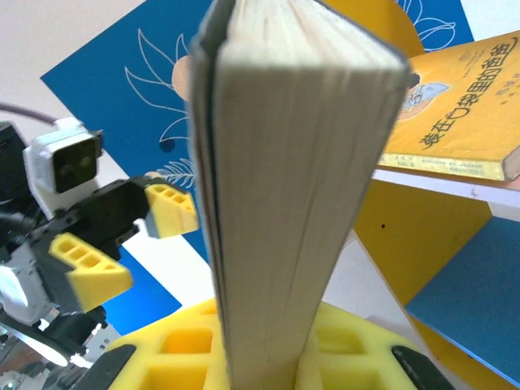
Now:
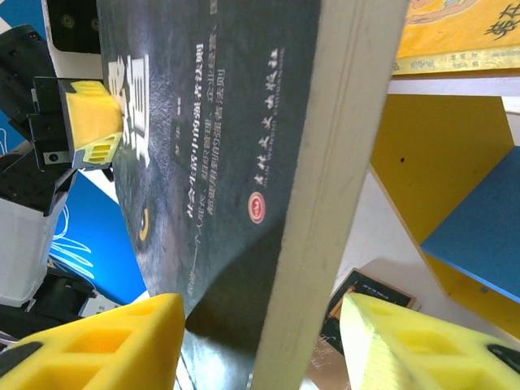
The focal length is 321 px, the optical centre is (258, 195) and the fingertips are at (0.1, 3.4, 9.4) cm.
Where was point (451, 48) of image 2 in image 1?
[396, 149]
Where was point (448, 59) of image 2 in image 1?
[394, 158]
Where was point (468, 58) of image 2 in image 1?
[406, 159]
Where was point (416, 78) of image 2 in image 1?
[379, 168]
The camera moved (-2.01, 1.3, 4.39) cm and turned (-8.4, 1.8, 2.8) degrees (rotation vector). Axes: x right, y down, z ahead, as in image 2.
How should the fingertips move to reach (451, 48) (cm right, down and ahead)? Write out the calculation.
Match in image 1: (396, 149)
Lens distortion: small
With the camera's turn undone = (396, 149) rotated by (8.4, -1.8, -2.8) degrees = (385, 94)
Parallax in x = 385 - 451 = -66 px
Pixels from centre = 385 - 258 = 127 px
Depth = (focal length * move right - pixels from centre * move ahead) / parallax = (321 * (-2.01) - 127 * 4.39) / (-66) = (-645.21 - 557.53) / (-66) = -1202.74 / (-66) = 18.2 cm
Right of the camera: about 11.1 cm
Down from the camera: about -8.4 cm
Offset = (right, down, depth) - fingertips = (11.1, -8.4, 18.2) - (0.1, 3.4, 9.4) = (11.0, -11.8, 8.8) cm
Between the fingers? no
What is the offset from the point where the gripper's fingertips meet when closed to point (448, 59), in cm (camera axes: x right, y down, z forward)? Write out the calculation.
Match in image 1: (394, 158)
Lens distortion: small
With the camera's turn undone = (394, 158) rotated by (8.4, -1.8, -2.8) degrees = (383, 103)
Parallax in x = 383 - 448 = -65 px
Pixels from centre = 383 - 258 = 125 px
Depth = (focal length * move right - pixels from centre * move ahead) / parallax = (321 * (-2.01) - 125 * 4.39) / (-65) = (-645.21 - 548.75) / (-65) = -1193.96 / (-65) = 18.4 cm
Right of the camera: about 11.1 cm
Down from the camera: about -7.8 cm
Offset = (right, down, depth) - fingertips = (11.1, -7.8, 18.4) - (0.1, 3.4, 9.4) = (11.0, -11.2, 9.0) cm
Between the fingers? no
